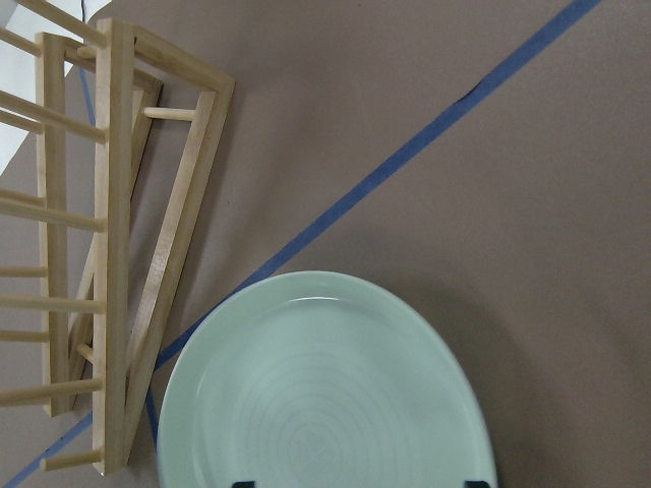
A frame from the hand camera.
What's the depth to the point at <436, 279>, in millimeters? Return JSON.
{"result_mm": 237}
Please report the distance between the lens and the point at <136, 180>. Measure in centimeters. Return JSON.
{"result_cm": 42.5}
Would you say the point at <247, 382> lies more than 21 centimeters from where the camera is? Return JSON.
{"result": true}
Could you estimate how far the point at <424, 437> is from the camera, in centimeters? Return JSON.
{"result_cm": 22.2}
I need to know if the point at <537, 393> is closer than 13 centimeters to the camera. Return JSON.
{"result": false}
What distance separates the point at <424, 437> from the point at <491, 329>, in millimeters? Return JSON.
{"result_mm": 60}
